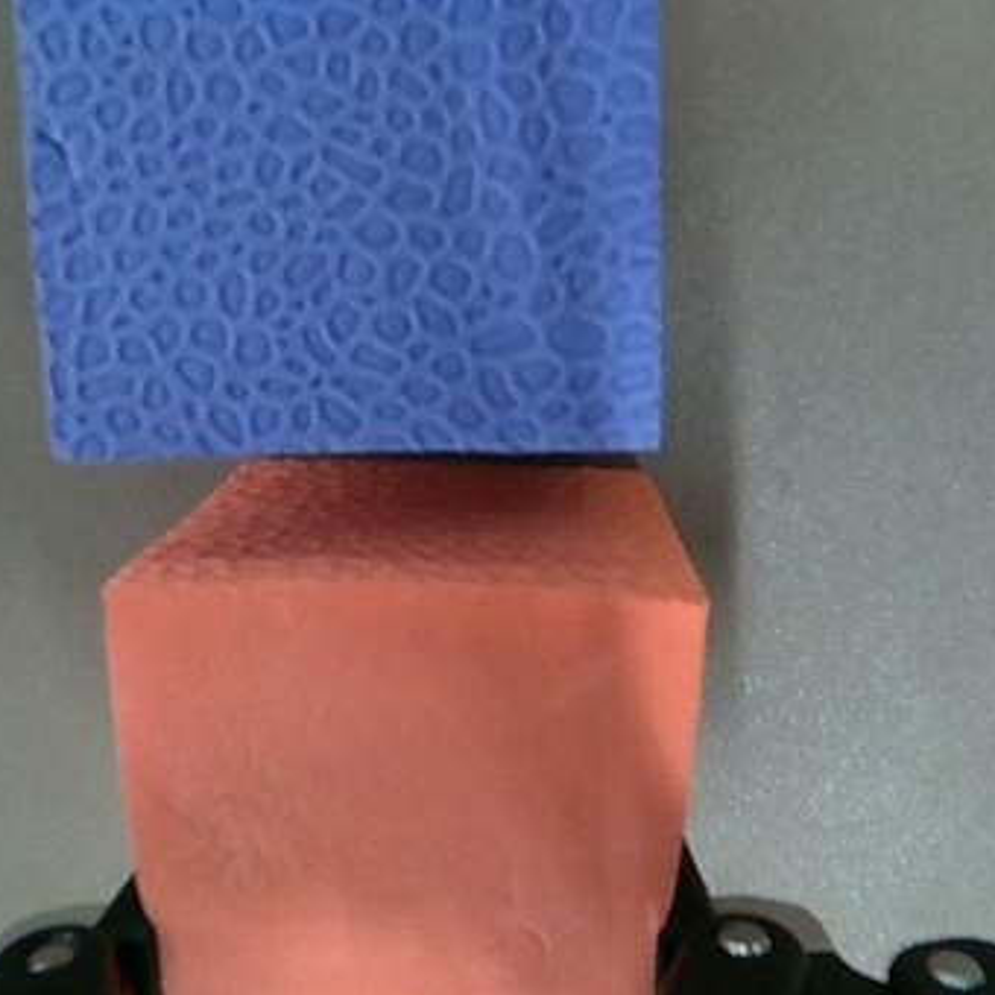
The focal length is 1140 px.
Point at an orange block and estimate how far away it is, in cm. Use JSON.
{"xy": [408, 803], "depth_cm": 10.9}
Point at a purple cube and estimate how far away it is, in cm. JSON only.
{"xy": [346, 159], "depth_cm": 10.0}
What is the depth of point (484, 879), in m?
0.111
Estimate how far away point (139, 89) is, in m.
0.100
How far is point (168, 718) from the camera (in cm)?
10.7
